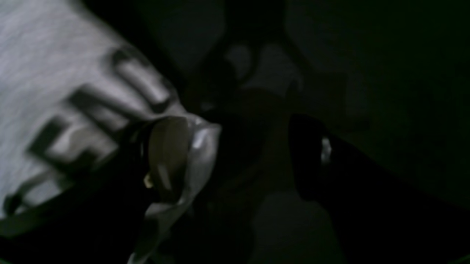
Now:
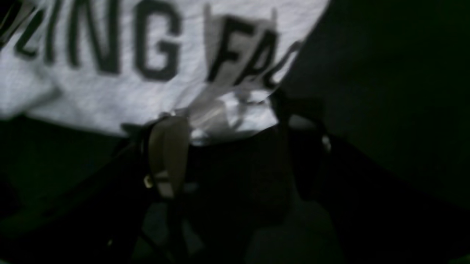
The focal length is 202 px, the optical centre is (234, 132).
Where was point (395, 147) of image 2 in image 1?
[282, 241]
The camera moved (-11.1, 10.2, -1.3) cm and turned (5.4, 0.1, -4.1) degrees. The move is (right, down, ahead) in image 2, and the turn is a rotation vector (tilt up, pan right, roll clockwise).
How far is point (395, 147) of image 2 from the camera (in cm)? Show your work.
Match in image 1: (282, 241)
Lens distortion: small
Without the rotation = (282, 241) rotated by (-5.4, -0.1, 4.1) degrees = (275, 270)
Disparity in y = 270 - 147 = 123 px
Pixels from centre = 270 - 132 = 138 px
Depth = (focal length · move down - pixels from centre · move ahead) / disparity = (202 · 10.2 - 138 · (-1.3)) / 123 = (2060.4 - (-179.4)) / 123 = 2239.8 / 123 = 18.2 cm
